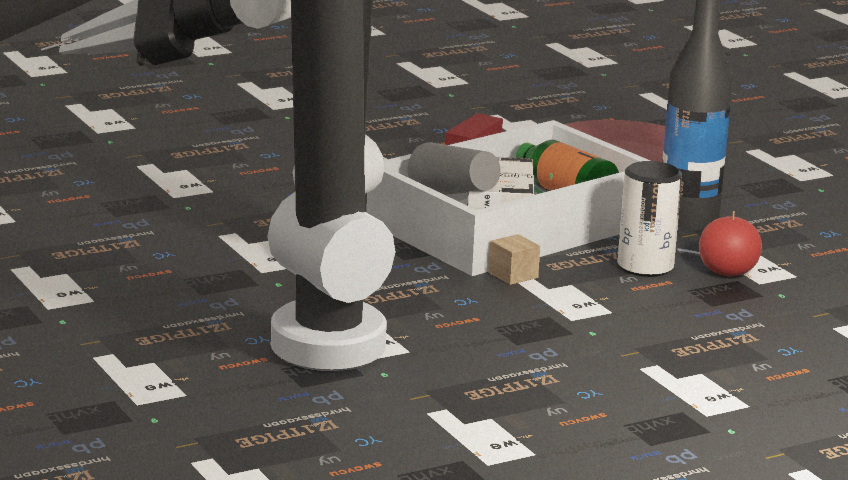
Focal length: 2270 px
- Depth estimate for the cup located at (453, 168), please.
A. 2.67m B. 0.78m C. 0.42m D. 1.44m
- A
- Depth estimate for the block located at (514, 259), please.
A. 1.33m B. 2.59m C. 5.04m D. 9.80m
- B
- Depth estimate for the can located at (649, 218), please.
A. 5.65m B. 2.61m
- B
